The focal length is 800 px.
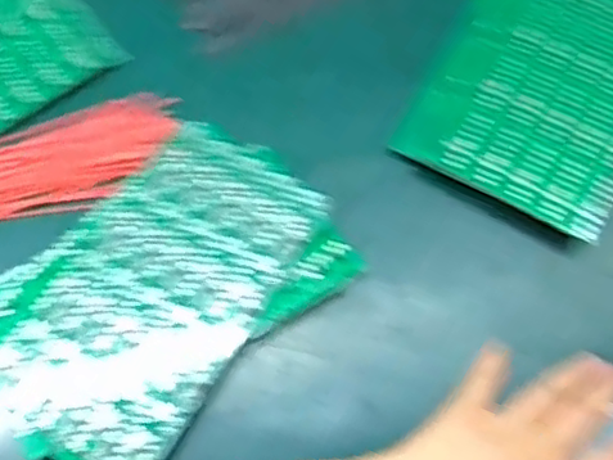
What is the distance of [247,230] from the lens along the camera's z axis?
0.44 meters

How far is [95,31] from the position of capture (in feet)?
1.67

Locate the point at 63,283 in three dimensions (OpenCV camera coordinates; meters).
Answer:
(-0.130, 0.029, 0.420)

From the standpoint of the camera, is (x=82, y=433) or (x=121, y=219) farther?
(x=121, y=219)

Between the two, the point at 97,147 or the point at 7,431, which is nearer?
the point at 7,431

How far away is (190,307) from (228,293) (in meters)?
0.02

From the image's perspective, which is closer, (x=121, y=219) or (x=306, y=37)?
(x=121, y=219)

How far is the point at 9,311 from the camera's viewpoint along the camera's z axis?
0.41 m

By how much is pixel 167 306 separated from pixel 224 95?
15.1 cm

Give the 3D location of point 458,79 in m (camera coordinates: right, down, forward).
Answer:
(0.092, -0.092, 0.506)

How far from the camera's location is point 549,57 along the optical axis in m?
0.51

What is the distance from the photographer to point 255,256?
437mm

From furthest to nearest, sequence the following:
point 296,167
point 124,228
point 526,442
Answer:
point 296,167, point 124,228, point 526,442

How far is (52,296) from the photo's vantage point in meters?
0.42

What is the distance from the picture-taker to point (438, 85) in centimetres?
50.4

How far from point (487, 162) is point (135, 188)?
0.20 m

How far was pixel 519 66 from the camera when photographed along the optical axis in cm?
51.0

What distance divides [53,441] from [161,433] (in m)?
0.06

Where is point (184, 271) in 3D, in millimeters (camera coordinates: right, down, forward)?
(-66, 23, 429)

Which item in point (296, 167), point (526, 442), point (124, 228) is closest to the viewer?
point (526, 442)

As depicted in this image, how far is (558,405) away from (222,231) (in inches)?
7.65

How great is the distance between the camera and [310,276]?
0.44 metres

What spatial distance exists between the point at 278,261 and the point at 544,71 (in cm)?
20.8
